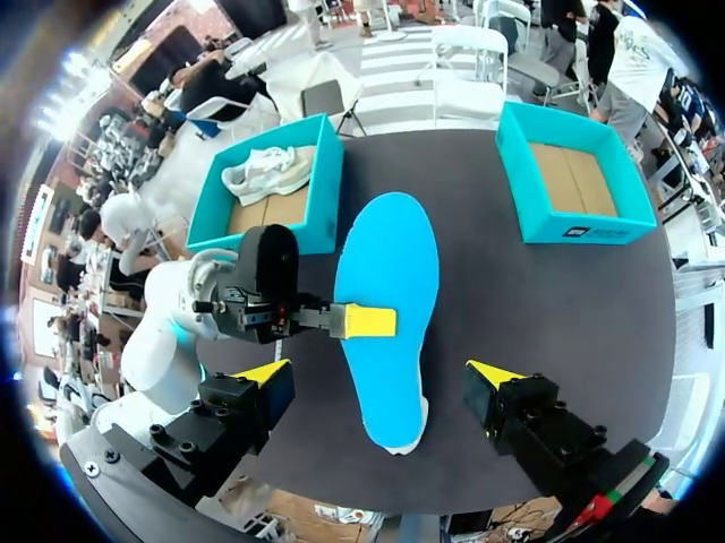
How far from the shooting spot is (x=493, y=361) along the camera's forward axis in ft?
1.336

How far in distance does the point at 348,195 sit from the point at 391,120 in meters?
1.415

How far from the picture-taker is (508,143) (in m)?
0.419

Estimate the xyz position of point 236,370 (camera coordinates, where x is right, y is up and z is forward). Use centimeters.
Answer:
(-37.0, -23.9, 50.6)

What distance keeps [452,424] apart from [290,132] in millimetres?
750

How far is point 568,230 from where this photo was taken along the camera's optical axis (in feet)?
1.142

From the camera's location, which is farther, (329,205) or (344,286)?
(329,205)

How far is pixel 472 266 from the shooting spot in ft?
1.481

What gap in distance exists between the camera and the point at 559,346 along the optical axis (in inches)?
14.98

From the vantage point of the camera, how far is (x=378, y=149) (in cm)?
55.0

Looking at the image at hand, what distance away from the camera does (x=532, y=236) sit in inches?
15.80

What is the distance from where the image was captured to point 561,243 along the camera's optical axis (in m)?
0.418

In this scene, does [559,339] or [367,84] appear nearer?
[559,339]

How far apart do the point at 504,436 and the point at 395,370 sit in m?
0.133

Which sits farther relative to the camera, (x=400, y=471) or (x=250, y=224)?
(x=250, y=224)

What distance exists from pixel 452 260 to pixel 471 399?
1.284ft

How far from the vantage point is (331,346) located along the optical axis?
0.473 m

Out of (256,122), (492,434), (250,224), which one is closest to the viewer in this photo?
(492,434)

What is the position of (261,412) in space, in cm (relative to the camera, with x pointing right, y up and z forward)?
(-4.3, -4.9, 6.9)

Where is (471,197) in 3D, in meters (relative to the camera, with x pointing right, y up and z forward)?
(0.206, 0.180, 0.479)

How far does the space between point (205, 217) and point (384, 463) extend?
29.11 inches

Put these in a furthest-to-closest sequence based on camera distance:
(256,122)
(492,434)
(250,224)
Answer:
(256,122) → (250,224) → (492,434)

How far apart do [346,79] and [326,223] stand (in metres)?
1.348
